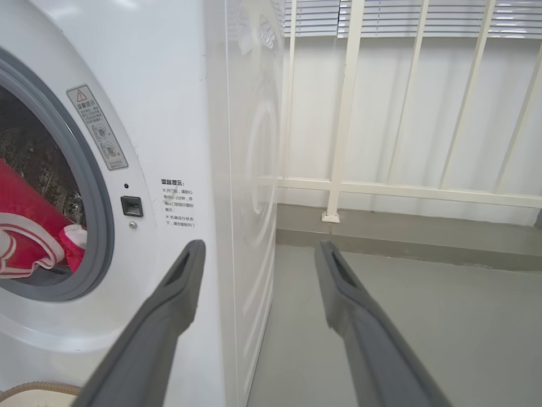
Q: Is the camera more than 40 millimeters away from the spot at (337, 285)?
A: Yes
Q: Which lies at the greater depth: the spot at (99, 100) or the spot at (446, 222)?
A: The spot at (446, 222)
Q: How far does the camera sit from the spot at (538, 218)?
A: Approx. 1238 millimeters
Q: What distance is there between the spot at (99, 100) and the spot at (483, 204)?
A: Approx. 1483 millimeters
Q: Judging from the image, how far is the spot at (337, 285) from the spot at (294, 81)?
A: Approx. 1238 millimeters
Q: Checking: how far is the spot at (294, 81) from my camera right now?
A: Approx. 1200 millimeters
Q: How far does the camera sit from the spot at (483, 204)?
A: Approx. 1258 millimeters
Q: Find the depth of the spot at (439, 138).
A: Approx. 1182 millimeters
